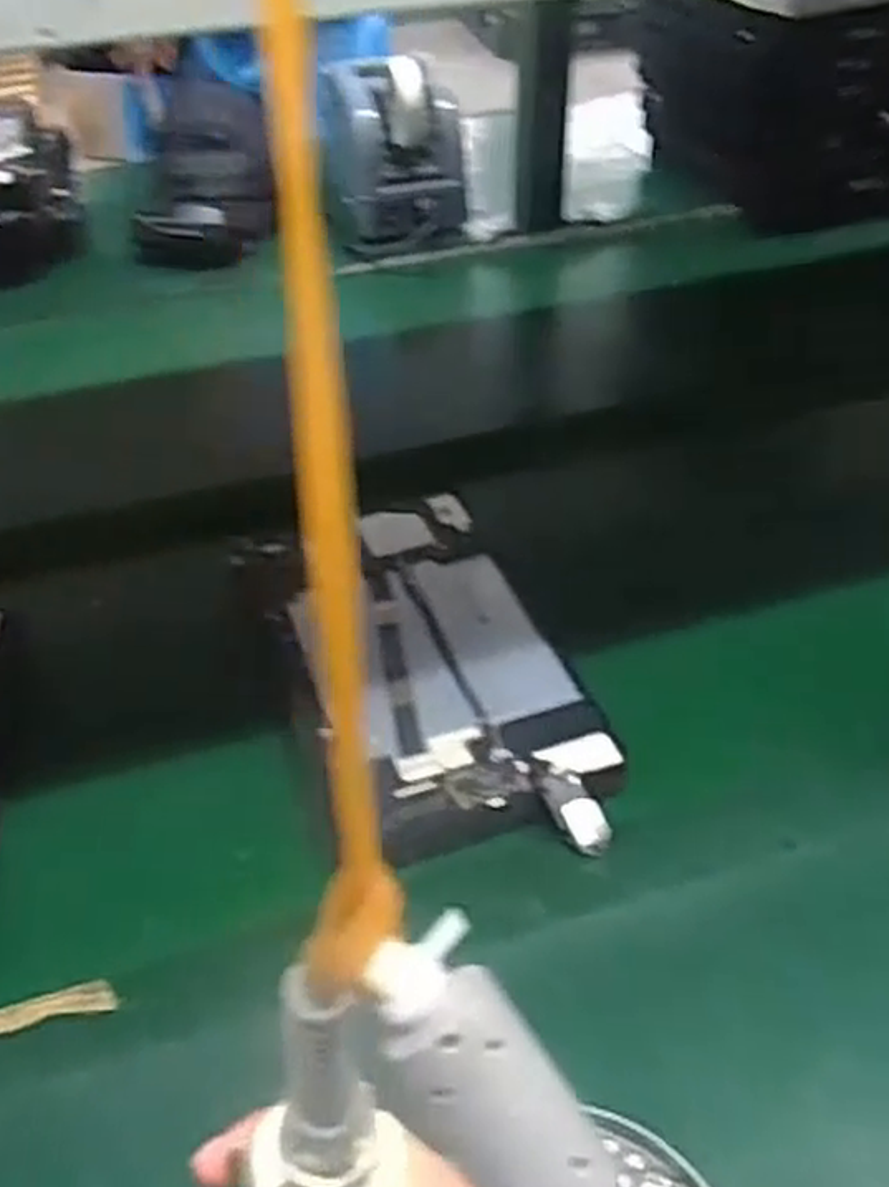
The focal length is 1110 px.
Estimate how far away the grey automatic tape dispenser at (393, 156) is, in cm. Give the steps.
Edges: (391, 54), (391, 257)
Real size ≈ 20.4 cm
Size in pixels = 257 − 54 = 203 px
Distance from the camera = focal length × real size ÷ size in pixels = 1110 × 20.4 ÷ 203 = 111.5 cm
